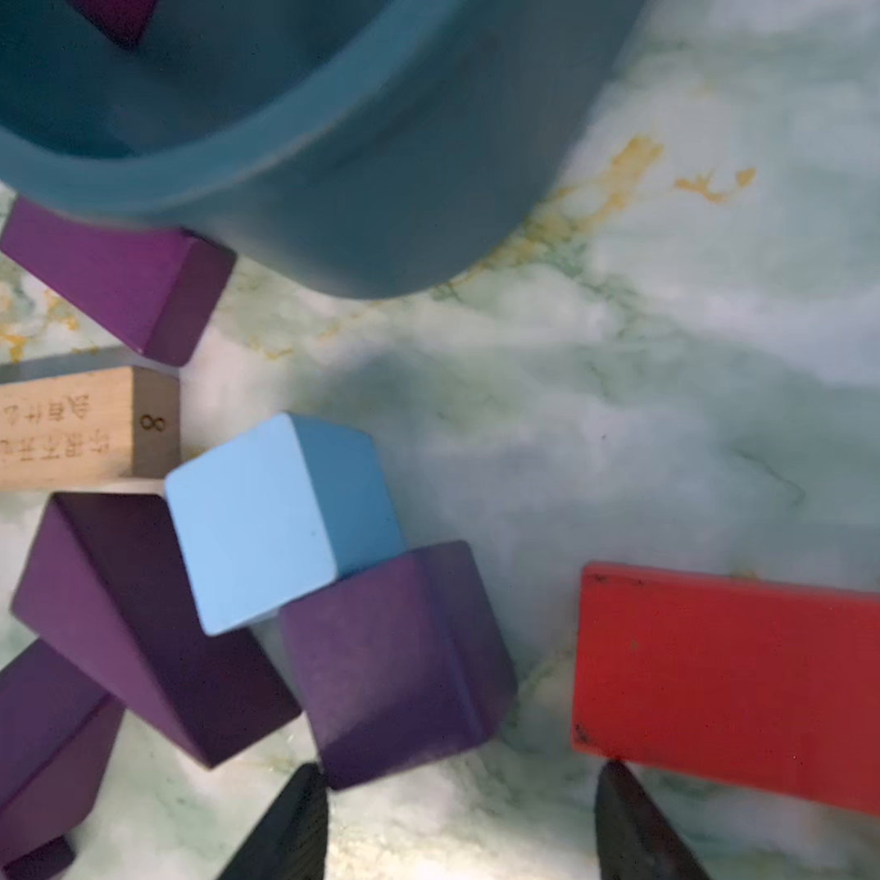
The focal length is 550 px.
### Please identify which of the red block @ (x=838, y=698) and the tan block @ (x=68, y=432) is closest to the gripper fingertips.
Closest is the red block.

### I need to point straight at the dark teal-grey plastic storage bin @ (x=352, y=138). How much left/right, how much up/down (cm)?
1.1 cm to the left and 9.2 cm up in the gripper's frame.

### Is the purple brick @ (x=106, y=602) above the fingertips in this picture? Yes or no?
Yes.

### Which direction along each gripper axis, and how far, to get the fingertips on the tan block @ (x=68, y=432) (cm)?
The fingertips will meet the tan block @ (x=68, y=432) after a gripper-frame move of 9.4 cm to the left, 3.8 cm up and 6.1 cm forward.

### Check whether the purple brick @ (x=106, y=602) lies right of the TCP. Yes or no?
No

